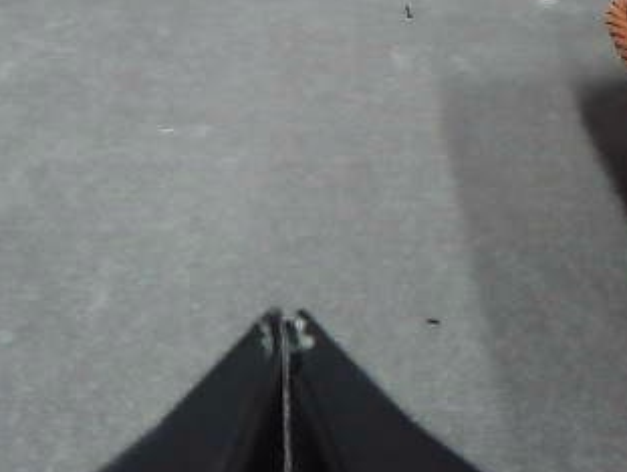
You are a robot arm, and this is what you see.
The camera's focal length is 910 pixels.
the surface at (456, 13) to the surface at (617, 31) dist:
17 cm
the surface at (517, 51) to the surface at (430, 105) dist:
7 cm
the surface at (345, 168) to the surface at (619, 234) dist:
11 cm
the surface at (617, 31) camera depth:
34 cm
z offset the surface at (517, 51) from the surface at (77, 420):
18 cm
